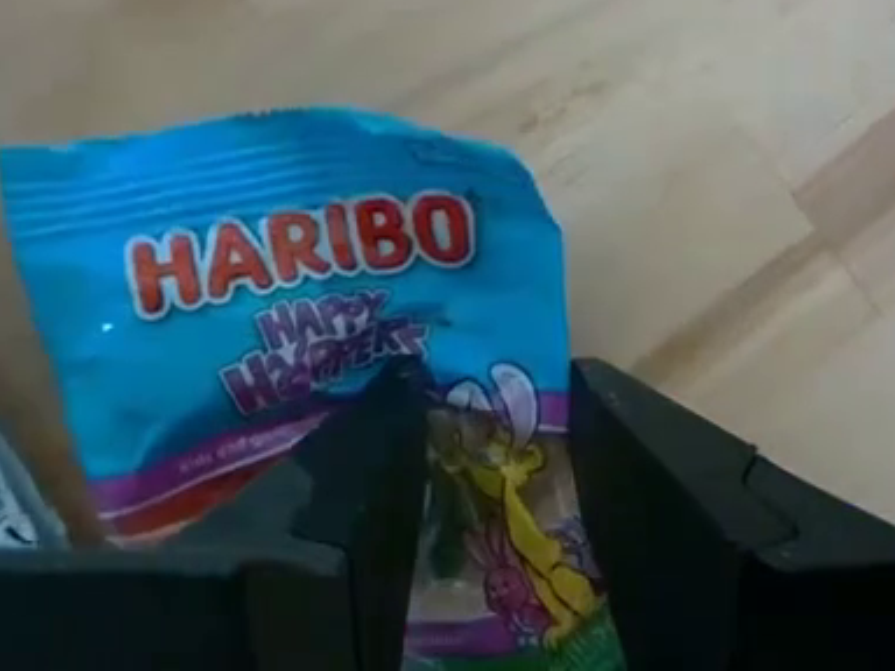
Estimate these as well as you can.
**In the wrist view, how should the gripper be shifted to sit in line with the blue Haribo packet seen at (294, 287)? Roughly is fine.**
3 cm to the left, 2 cm up

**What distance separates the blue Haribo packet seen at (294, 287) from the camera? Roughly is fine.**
10 cm

